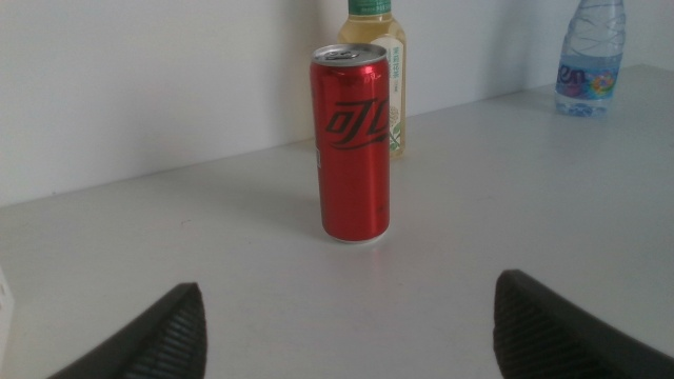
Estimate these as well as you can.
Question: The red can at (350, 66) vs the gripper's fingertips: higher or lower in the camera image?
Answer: higher

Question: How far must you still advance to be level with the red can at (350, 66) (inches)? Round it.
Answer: around 9 inches

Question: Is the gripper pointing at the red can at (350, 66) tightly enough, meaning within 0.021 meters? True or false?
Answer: false

